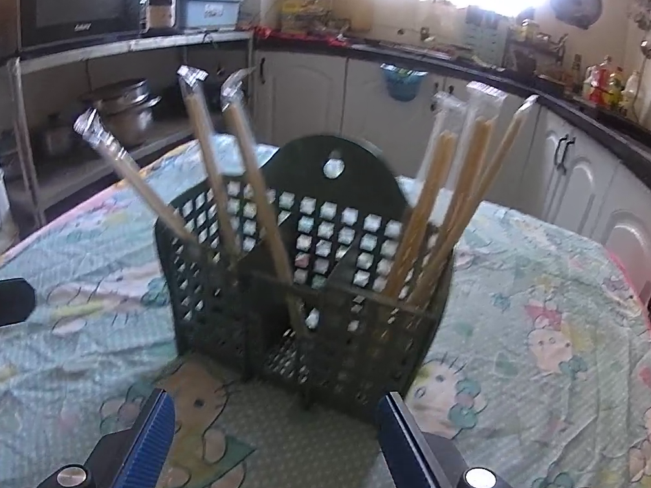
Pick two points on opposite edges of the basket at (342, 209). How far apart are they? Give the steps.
Real size: about 17.4 cm
Opposite edges: (255, 377), (353, 142)
Apparent size = sqrt((353 - 255)^2 + (377 - 142)^2) = 255 px
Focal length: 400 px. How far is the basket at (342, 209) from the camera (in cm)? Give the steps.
Depth = focal length * real size / apparent size = 400 * 17.4 / 255 = 27.3 cm
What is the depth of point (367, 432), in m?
0.255
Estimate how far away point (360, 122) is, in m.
1.563
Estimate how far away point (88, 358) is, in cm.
29.4
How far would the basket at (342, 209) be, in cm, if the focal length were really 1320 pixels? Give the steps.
Depth = focal length * real size / apparent size = 1320 * 17.4 / 255 = 90.1 cm
